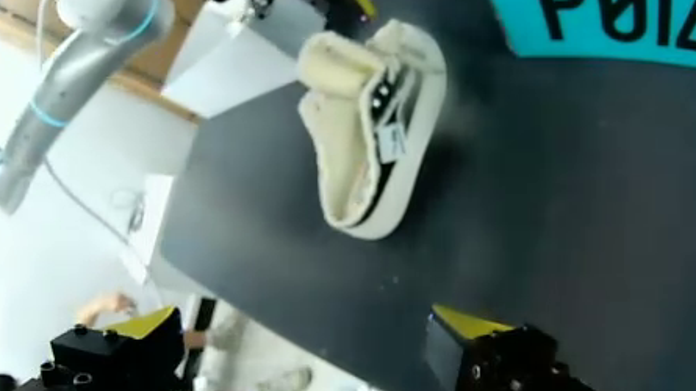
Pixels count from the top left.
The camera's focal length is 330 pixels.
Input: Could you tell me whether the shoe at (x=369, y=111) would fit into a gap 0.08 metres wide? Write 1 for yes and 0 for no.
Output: 0
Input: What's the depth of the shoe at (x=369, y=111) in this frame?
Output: 0.282 metres
